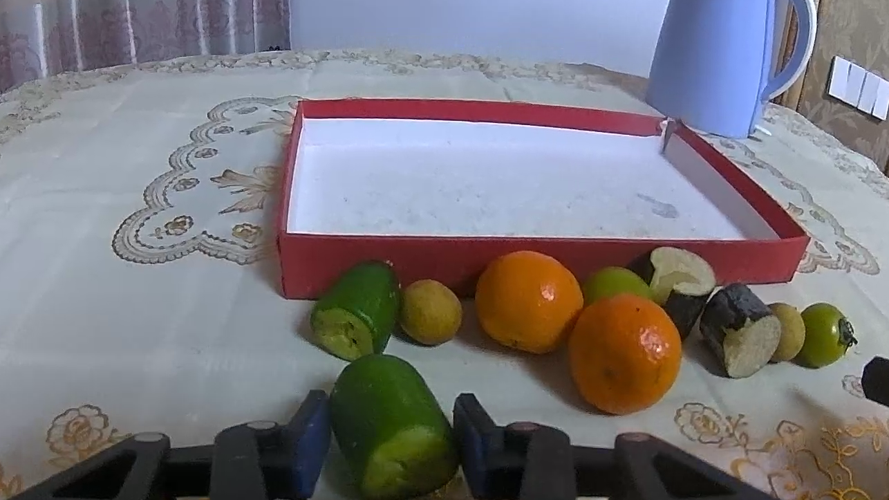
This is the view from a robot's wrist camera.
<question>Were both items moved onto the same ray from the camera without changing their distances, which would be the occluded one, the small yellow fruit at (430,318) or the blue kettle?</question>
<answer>the blue kettle</answer>
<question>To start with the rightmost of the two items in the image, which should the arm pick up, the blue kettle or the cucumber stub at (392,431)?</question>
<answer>the blue kettle</answer>
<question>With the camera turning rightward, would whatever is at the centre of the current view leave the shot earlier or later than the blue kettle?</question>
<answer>earlier</answer>
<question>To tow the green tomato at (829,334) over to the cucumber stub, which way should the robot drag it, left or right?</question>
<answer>left</answer>
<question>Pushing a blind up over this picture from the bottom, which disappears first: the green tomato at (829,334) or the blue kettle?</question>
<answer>the green tomato</answer>
